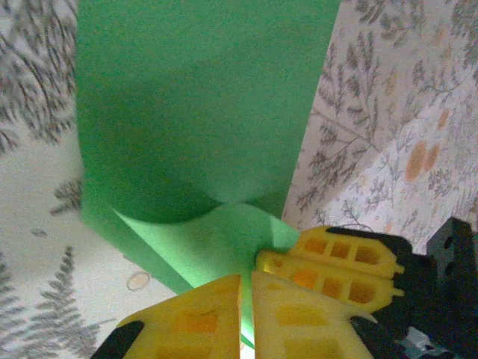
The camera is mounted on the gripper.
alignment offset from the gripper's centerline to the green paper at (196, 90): 1.8 cm to the left / 5.6 cm up
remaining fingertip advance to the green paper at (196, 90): 3.7 cm
